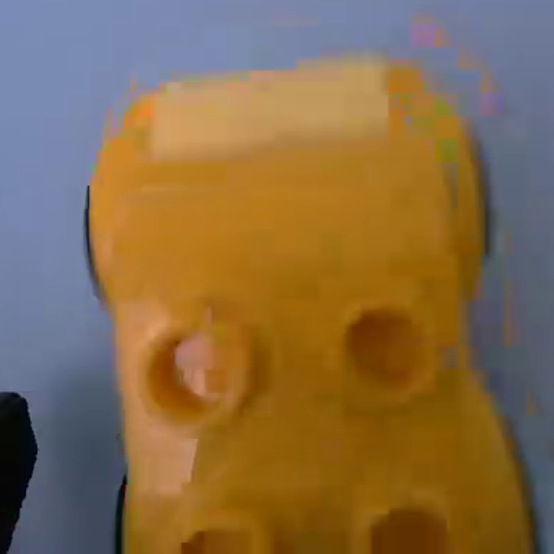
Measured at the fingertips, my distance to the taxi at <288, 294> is 0.04 meters.
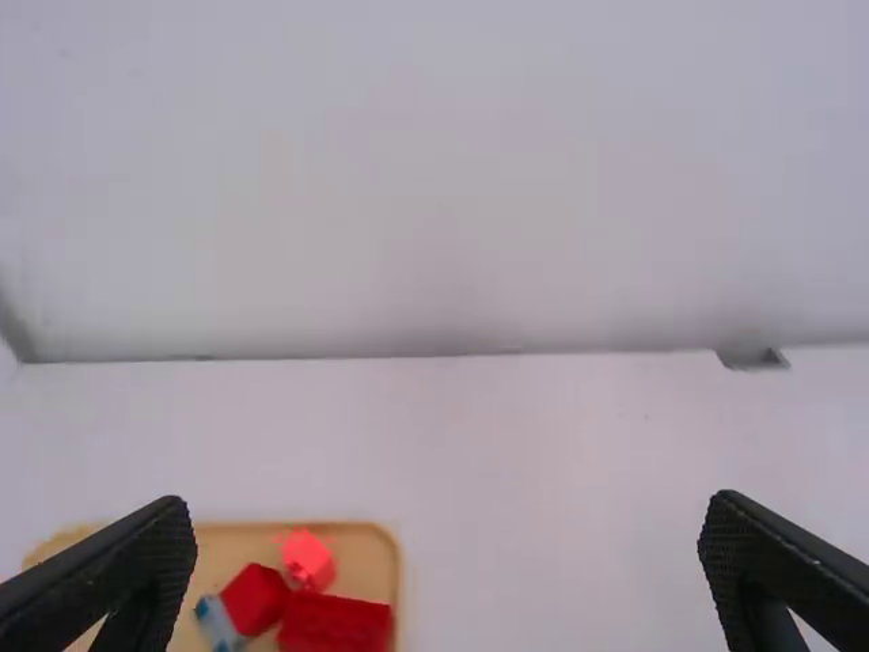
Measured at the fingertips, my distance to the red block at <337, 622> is 0.28 meters.
